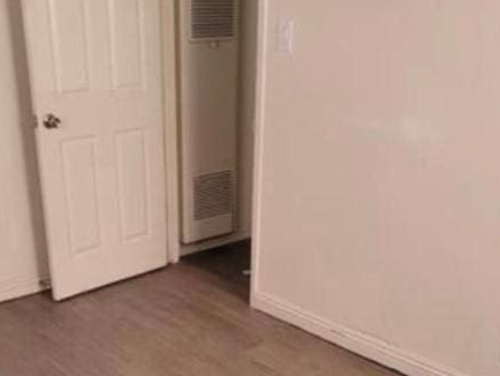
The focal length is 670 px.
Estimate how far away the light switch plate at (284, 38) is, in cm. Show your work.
Edge pixels: (286, 19), (284, 53)
Real size: about 14.4 cm
Apparent size = sqrt((286 - 284)^2 + (53 - 19)^2) = 34 px
Distance from the camera = focal length * real size / apparent size = 670 * 14.4 / 34 = 283.8 cm
